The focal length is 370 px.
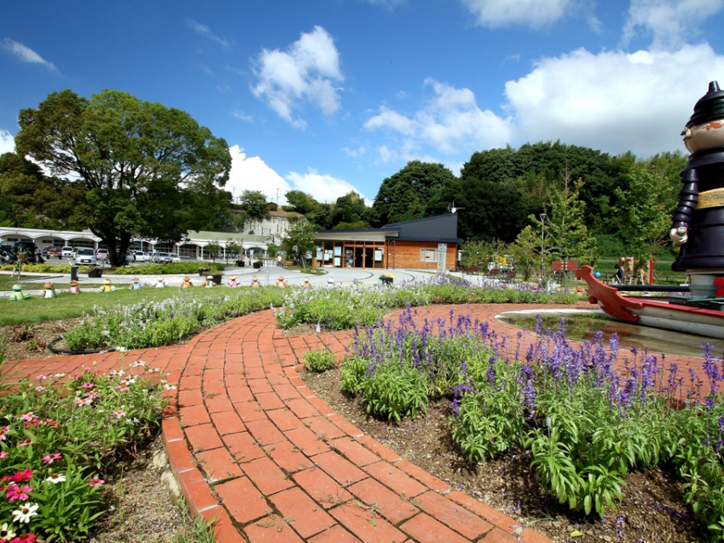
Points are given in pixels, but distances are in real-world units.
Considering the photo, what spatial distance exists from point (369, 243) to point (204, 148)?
15.9 meters

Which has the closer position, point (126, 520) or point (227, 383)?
point (126, 520)

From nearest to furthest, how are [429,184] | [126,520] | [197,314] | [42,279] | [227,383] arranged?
[126,520], [227,383], [197,314], [42,279], [429,184]

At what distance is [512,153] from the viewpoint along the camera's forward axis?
5994 centimetres

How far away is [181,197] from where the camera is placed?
26.3 m

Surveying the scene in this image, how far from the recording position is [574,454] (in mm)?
1913

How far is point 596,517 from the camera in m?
1.82

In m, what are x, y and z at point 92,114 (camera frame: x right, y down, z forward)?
(-16.72, -9.70, 23.06)

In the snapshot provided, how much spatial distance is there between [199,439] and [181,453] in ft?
0.58

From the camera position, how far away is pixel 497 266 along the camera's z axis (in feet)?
85.5

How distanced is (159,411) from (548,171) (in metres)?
61.1

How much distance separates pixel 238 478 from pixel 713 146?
28.7 ft

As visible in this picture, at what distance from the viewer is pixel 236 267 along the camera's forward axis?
32.4m

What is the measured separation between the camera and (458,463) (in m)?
2.28

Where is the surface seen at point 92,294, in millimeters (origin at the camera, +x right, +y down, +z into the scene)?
(-7686, 667, 10638)

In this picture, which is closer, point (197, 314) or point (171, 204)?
point (197, 314)

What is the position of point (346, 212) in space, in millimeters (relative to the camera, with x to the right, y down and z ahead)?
(-2420, -9402, 59197)

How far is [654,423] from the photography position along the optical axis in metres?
2.03

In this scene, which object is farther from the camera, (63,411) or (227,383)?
(227,383)

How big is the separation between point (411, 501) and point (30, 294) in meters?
12.8

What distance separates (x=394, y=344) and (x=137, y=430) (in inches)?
81.6

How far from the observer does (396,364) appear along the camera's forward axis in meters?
3.08

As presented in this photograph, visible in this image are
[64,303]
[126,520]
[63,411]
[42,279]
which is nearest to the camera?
[126,520]
